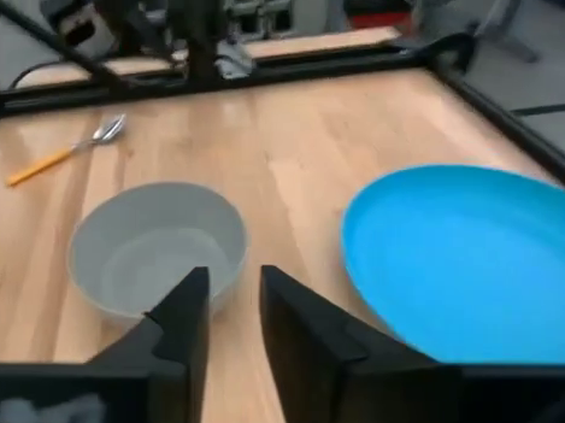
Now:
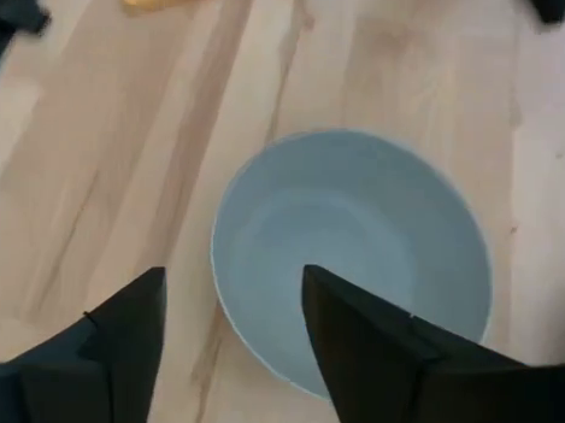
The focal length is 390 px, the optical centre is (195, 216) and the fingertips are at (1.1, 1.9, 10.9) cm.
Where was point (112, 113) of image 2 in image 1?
[9, 240]
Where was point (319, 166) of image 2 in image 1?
[142, 213]
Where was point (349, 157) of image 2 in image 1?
[155, 200]
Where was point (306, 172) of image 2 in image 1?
[136, 220]
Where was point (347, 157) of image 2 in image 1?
[154, 200]
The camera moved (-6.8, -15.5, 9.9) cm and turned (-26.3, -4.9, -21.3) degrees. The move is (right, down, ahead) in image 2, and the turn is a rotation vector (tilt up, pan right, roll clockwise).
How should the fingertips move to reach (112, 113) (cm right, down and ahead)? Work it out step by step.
Same point in image 1: (9, 240)
Lens distortion: small
With the camera's turn undone = (9, 240) rotated by (26.3, 4.9, 21.3) degrees = (68, -13)
Disparity in y = -13 - 113 = -126 px
Pixels from centre = -13 - 216 = -229 px
Depth = (focal length * move down - pixels from centre * move ahead) / disparity = (390 * (-15.5) - (-229) * 9.9) / (-126) = (-6045 - (-2267.1)) / (-126) = -3777.9 / (-126) = 30.0 cm
Right of the camera = (x - centre x) * depth / focal length = (112 - 195) * 30.0 / 390 = -6.4 cm
Down from the camera = (y - centre y) * depth / focal length = (113 - 216) * 30.0 / 390 = -7.9 cm
Offset = (right, down, depth) - fingertips = (-6.4, -7.9, 30.0) - (1.1, 1.9, 10.9) = (-7.5, -9.8, 19.1) cm
If I closed now, would that point be between the fingertips? no
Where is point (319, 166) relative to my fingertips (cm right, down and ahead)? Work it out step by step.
Same point in image 1: (142, 213)
Lens distortion: small
With the camera's turn undone = (142, 213) rotated by (26.3, 4.9, 21.3) degrees = (212, 9)
Disparity in y = 9 - 166 = -157 px
Pixels from centre = 9 - 216 = -207 px
Depth = (focal length * move down - pixels from centre * move ahead) / disparity = (390 * (-15.5) - (-207) * 9.9) / (-157) = (-6045 - (-2049.3)) / (-157) = -3995.7 / (-157) = 25.5 cm
Right of the camera = (x - centre x) * depth / focal length = (319 - 195) * 25.5 / 390 = 8.1 cm
Down from the camera = (y - centre y) * depth / focal length = (166 - 216) * 25.5 / 390 = -3.3 cm
Offset = (right, down, depth) - fingertips = (8.1, -3.3, 25.5) - (1.1, 1.9, 10.9) = (7.0, -5.2, 14.6) cm
If I closed now, would that point be between the fingertips? no
